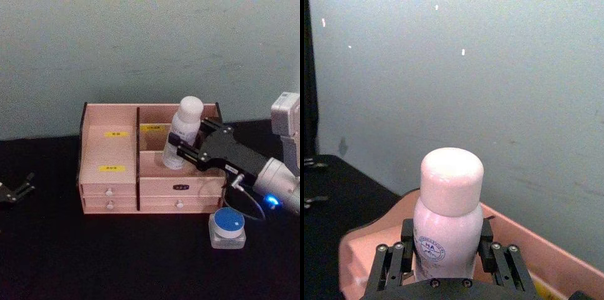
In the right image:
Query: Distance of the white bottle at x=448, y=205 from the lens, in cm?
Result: 12.1 cm
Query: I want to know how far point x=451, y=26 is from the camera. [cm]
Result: 46.4 cm
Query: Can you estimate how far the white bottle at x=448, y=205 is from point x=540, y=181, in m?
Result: 0.313 m
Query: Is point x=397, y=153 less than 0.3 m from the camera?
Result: no
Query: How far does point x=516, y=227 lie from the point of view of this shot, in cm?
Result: 32.9 cm
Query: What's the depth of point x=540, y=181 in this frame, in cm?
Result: 40.1 cm
